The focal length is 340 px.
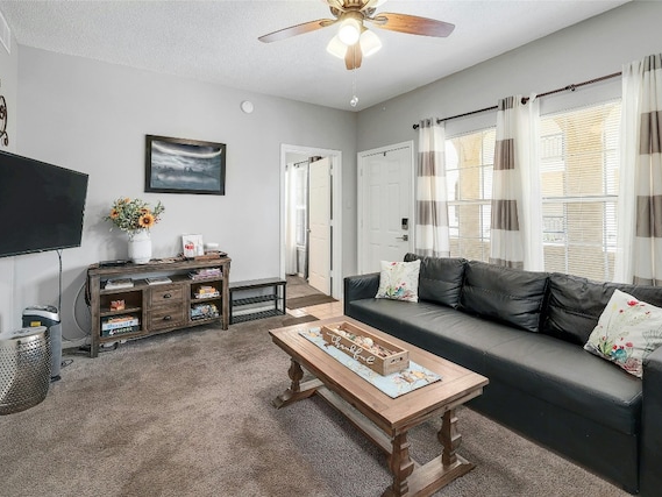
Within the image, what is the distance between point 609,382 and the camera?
5.37 feet

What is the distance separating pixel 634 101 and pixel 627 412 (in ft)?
6.70

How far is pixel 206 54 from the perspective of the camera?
308cm

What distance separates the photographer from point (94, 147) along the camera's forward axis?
3.20m

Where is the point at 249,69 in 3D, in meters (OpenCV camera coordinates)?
(-0.83, -1.81, 3.41)

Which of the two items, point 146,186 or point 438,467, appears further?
point 146,186

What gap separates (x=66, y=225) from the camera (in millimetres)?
2668

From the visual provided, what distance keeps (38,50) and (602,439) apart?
15.9ft

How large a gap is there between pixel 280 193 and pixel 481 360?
3055 millimetres

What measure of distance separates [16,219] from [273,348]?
2110 millimetres

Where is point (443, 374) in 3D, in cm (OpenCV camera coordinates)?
(55, 62, 169)

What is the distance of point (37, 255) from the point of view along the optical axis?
2984 mm

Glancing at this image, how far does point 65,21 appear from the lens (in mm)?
2537

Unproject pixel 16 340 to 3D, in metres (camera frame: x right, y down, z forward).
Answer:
(-1.96, 0.57, 2.07)

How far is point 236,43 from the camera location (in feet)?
9.46

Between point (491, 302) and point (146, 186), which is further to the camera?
point (146, 186)

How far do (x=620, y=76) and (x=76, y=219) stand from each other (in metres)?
4.32

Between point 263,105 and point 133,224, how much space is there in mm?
2095

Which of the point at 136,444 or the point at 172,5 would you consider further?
the point at 172,5

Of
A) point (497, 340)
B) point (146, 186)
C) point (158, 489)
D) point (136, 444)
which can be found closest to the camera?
point (158, 489)

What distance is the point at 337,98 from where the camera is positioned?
432 cm

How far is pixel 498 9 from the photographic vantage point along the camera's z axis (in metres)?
2.47

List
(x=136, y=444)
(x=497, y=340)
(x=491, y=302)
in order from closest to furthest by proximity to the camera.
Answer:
(x=136, y=444), (x=497, y=340), (x=491, y=302)
